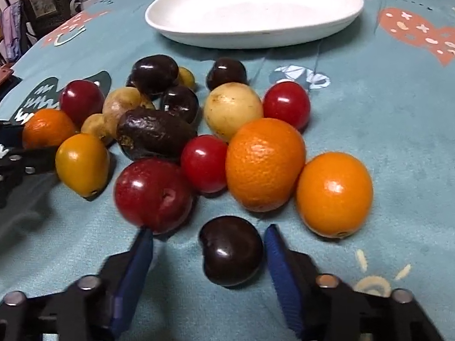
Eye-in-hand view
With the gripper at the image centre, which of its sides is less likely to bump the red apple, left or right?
right

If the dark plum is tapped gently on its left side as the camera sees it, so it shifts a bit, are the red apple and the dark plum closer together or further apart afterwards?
further apart

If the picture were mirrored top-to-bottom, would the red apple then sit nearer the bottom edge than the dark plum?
yes

